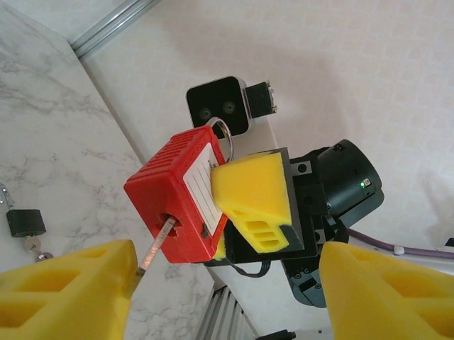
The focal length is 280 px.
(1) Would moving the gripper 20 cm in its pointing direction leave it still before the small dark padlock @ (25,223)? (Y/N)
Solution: N.
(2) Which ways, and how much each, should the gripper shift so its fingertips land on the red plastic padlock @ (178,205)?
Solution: Estimate: 1.7 cm to the left, 1.7 cm up and 0.5 cm forward.
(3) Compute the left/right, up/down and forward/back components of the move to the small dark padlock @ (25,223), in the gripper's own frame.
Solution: In gripper coordinates, the offset from the fingertips to the small dark padlock @ (25,223) is 21.6 cm to the left, 12.1 cm down and 15.2 cm forward.
